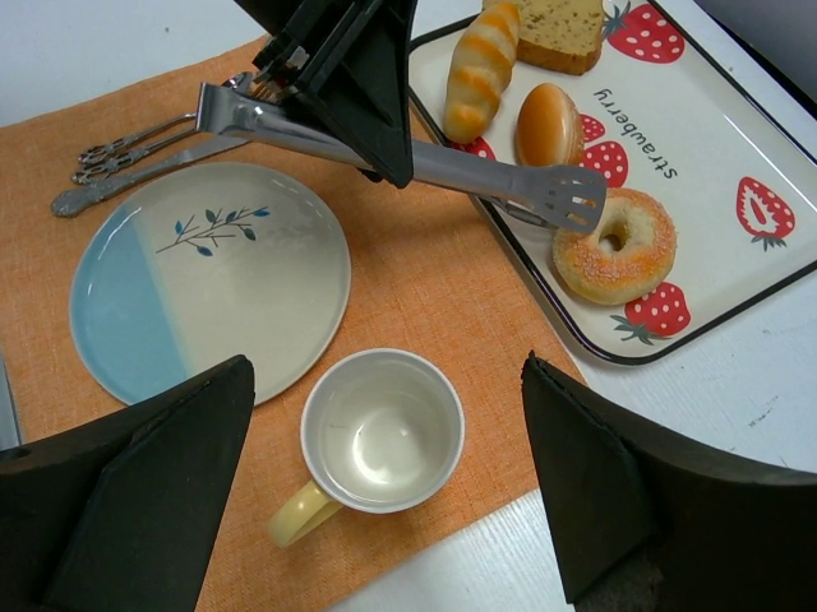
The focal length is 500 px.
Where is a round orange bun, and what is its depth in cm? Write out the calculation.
Pixel: (549, 124)
Opposite edges: (517, 124), (581, 124)
Size in the image = 581 - 517 = 64 px
Real size: about 5.3 cm
Depth = focal length * real size / size in the image = 500 * 5.3 / 64 = 41.4 cm
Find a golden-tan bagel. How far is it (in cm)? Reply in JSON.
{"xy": [615, 244], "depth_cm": 38.7}
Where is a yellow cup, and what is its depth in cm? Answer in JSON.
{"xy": [382, 435], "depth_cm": 33.5}
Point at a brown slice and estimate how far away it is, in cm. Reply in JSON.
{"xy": [562, 26], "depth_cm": 45.0}
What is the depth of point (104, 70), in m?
0.47
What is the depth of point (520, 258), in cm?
38.5
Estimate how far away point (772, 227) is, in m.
0.40
